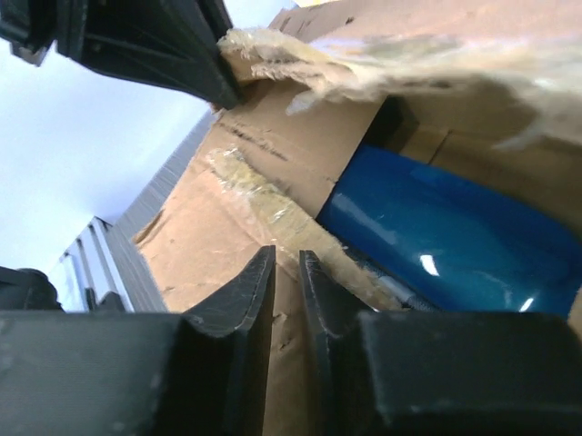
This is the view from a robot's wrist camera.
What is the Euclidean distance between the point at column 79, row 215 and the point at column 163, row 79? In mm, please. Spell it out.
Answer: Four hundred eighty-three millimetres.
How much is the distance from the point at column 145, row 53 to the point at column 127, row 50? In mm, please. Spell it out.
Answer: Eight millimetres.
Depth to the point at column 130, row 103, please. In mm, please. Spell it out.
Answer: Five hundred thirty-six millimetres.
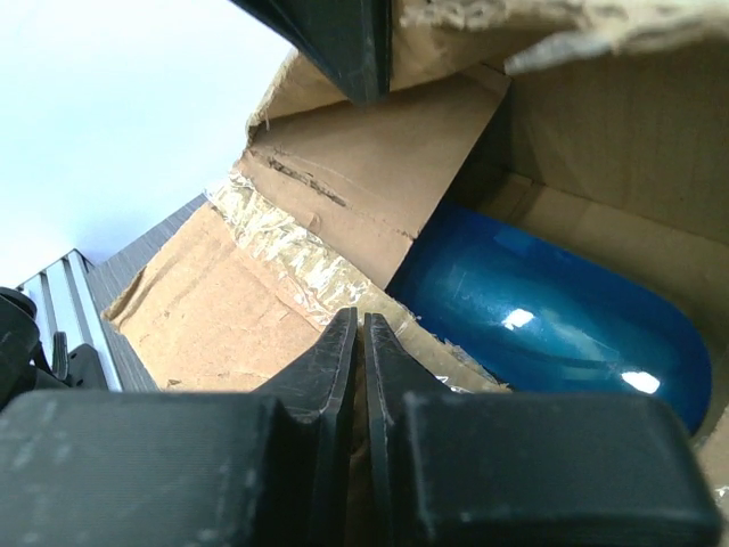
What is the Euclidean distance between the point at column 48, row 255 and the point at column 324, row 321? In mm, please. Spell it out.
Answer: Five hundred forty-three millimetres.
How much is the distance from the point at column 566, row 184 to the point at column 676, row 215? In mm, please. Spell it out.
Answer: Forty-four millimetres.
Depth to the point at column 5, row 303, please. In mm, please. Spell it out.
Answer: Two hundred sixty-one millimetres.
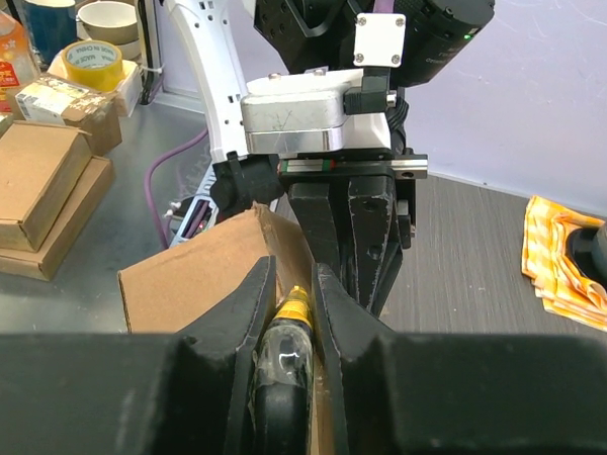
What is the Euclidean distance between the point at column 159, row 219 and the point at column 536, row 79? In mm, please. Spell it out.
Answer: Six hundred fifty-four millimetres.
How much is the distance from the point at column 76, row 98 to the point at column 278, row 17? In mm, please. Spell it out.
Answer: Four hundred forty-one millimetres.
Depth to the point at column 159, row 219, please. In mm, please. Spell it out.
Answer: Five hundred eighty millimetres.
